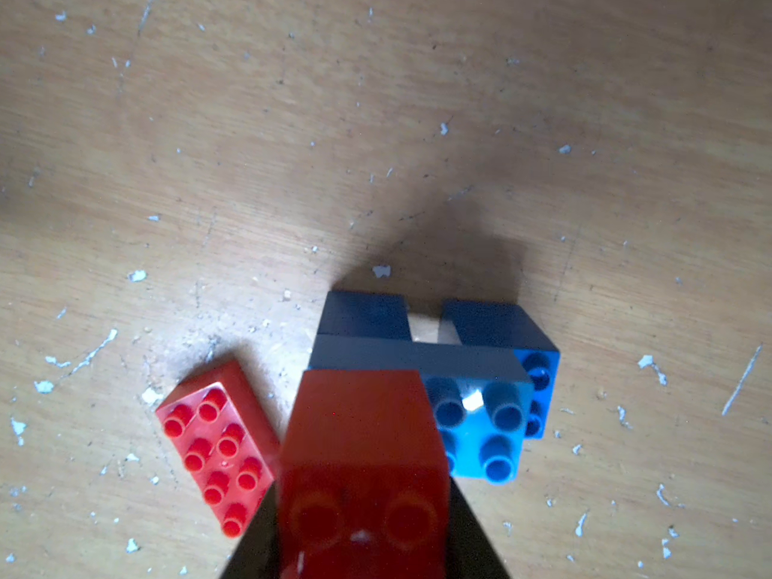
To set a cup at the far left of the pair in the image, next to which object should it go, the small red brick at (361, 460) or the light blue brick at (483, 433)?
A) the small red brick
B) the light blue brick
A
In the OpenGL convention, where the camera looks down the negative z axis, which object has a z value nearer to zero, the light blue brick at (483, 433) or the small red brick at (361, 460)?
A) the small red brick
B) the light blue brick
A
